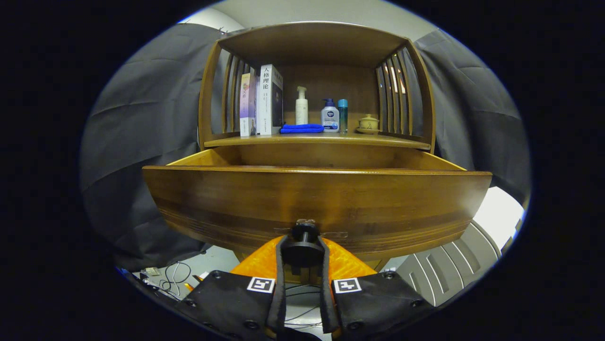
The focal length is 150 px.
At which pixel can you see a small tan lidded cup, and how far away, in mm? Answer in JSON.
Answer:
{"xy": [367, 123], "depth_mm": 477}

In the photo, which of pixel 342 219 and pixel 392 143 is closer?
pixel 342 219

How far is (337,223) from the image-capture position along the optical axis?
13.5 centimetres

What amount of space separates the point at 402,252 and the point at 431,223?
5.4 centimetres

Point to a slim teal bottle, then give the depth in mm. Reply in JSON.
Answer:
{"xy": [342, 116], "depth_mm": 493}

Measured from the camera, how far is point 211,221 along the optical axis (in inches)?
6.01

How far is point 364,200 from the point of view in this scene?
12.4cm

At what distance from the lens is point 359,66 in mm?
481

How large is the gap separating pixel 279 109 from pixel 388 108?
1.282 feet

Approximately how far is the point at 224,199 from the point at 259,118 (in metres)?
0.353

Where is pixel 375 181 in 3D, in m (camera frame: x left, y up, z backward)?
(-0.057, -0.004, -0.117)

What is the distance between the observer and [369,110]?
555 millimetres

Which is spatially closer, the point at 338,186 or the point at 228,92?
the point at 338,186

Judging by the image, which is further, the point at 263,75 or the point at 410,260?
the point at 410,260

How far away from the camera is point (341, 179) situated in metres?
0.119

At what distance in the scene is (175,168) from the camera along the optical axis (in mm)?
137

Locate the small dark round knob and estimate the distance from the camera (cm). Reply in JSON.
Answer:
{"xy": [303, 233], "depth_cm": 12.7}

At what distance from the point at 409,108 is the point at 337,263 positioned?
17.33 inches

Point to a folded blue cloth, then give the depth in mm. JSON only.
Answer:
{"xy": [301, 128], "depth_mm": 457}

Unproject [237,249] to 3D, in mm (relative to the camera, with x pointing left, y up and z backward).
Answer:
(87, -105, -160)

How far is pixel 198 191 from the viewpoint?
0.140 m

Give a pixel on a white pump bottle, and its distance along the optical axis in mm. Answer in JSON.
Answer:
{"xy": [301, 107], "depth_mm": 484}
